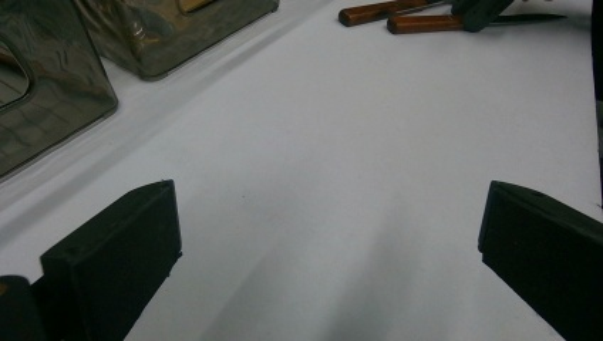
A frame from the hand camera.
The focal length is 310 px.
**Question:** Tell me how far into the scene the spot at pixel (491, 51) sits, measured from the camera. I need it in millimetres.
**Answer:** 266 millimetres

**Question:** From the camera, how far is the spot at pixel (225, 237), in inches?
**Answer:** 5.3 inches

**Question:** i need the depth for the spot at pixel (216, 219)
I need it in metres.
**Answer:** 0.141 metres

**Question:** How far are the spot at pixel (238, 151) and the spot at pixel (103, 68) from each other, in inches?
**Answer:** 3.3 inches

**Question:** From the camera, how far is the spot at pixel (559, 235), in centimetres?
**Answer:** 6.3 centimetres

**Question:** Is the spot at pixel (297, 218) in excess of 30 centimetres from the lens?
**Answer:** nope

